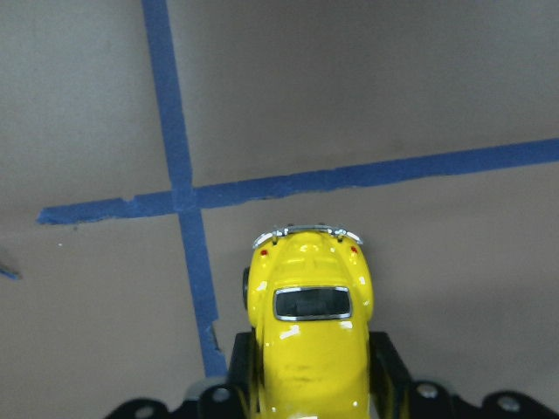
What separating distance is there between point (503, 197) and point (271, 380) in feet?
0.402

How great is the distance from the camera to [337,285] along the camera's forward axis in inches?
5.68

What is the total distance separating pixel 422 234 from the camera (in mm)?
175

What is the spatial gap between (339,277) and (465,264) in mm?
66

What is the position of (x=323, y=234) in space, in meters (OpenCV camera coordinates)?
(0.016, 0.011, 0.163)

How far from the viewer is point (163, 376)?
0.595ft

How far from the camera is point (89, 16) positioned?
16.4 centimetres

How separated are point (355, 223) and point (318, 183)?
24 mm

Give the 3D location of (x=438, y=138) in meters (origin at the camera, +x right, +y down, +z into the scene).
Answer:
(0.065, -0.029, 0.170)

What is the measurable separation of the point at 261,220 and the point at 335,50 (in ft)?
0.254

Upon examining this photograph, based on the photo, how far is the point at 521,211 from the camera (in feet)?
0.571

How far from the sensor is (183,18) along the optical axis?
6.48 inches

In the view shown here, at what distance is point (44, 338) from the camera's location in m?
0.179

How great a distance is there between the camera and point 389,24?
6.50 inches

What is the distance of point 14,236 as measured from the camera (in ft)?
0.572

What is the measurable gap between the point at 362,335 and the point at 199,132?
103 millimetres

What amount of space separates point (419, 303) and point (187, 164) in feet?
0.387

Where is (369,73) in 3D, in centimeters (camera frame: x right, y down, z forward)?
(3.5, -5.5, 16.7)
